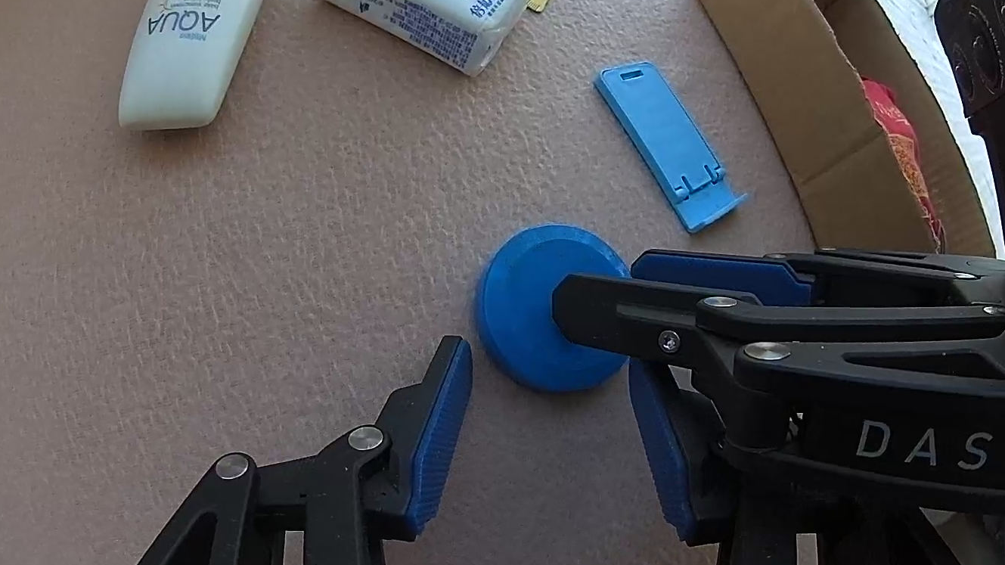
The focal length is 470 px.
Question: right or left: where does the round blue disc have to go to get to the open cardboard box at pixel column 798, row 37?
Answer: Right

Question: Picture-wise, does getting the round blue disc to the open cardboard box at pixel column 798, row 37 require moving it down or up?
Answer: Up

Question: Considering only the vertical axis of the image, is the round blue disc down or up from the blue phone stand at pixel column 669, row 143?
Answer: Down

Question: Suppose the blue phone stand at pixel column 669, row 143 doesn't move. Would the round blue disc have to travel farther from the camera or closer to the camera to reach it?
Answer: Farther

